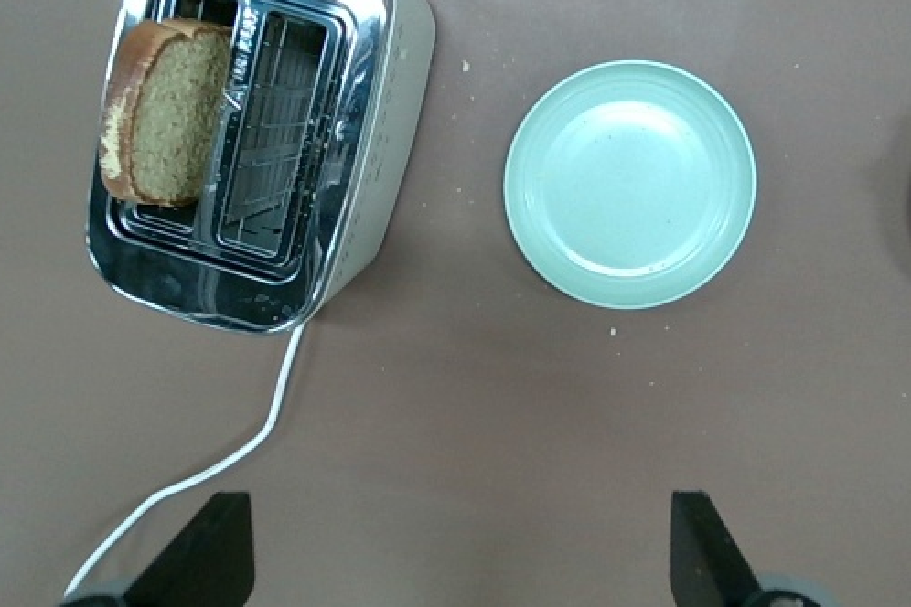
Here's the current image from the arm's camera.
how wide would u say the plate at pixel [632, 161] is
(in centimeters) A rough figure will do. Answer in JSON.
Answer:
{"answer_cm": 20}
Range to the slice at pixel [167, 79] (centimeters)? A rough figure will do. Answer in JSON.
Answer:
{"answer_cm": 37}
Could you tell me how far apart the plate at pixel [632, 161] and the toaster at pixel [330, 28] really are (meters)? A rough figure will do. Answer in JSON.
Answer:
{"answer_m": 0.28}
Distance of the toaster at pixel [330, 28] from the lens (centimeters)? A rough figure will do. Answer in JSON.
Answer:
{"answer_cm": 39}
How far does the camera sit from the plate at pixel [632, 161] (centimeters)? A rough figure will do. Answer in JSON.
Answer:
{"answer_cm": 58}
